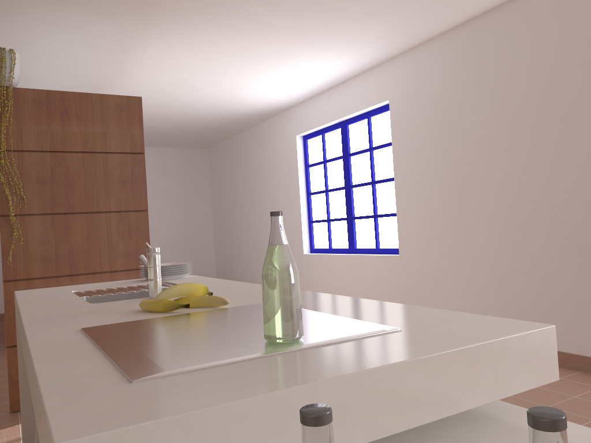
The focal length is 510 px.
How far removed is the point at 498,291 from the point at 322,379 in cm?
341

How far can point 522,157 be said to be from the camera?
11.6 ft

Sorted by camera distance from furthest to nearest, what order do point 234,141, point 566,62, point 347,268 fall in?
point 234,141
point 347,268
point 566,62

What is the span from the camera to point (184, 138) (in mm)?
7730

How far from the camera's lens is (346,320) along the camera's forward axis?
107 cm

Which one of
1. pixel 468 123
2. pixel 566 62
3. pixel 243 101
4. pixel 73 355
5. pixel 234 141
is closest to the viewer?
pixel 73 355

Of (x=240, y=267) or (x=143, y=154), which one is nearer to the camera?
(x=143, y=154)

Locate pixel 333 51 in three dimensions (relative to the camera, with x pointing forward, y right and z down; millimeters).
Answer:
(4340, 321, -1446)

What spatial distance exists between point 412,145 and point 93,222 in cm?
267

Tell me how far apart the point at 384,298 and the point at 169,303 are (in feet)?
12.3

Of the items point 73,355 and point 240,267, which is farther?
point 240,267

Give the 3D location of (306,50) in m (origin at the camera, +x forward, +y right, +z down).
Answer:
(4.29, 0.09, -1.43)

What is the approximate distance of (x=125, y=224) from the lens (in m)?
3.48

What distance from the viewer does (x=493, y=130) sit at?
3727 mm

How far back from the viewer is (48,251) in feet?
10.6

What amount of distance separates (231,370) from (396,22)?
3.61 meters

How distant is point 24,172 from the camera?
3.20m

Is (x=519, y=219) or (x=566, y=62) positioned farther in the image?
(x=519, y=219)

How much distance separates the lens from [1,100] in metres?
3.12

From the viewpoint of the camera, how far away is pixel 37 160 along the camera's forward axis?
3234mm

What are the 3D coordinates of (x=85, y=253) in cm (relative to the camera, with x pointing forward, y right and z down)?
(335, -138, 21)

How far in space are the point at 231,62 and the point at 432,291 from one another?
2.62 metres

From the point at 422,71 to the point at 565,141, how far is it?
4.77 feet
